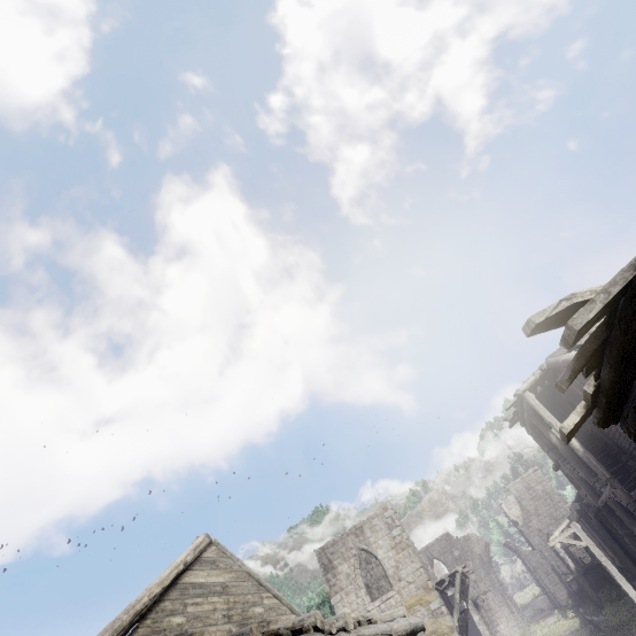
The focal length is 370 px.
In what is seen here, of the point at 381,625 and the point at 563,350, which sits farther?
the point at 563,350

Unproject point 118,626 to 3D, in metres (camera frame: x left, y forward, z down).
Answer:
(4.31, 8.18, 6.73)

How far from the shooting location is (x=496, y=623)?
36.4 metres

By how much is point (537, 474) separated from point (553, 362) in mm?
31994

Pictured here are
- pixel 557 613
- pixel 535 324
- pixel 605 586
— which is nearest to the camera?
pixel 535 324

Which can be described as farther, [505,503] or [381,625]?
[505,503]

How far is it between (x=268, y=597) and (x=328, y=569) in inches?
567

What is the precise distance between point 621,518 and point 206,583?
1824cm

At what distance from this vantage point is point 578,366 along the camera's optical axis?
4061 millimetres

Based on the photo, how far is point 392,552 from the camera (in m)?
23.2

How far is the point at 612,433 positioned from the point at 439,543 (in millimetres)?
32589

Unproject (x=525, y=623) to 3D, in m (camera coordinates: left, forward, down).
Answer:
(-20.71, 35.68, 30.47)

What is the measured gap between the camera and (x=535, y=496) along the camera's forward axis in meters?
41.2

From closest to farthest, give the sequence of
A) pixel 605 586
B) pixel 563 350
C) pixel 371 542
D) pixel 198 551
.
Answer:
pixel 198 551
pixel 563 350
pixel 371 542
pixel 605 586

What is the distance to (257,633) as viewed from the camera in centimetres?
777

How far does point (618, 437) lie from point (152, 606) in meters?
20.4

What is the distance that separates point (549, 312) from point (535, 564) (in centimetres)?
4771

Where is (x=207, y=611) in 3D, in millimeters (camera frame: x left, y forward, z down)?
(2983, 10128, 8003)

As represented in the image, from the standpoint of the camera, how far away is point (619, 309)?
3.90 meters

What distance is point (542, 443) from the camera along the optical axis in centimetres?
2152

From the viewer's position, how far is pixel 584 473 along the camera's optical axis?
17.8 metres

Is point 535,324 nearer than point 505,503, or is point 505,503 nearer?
point 535,324

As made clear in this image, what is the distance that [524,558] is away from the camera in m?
38.5
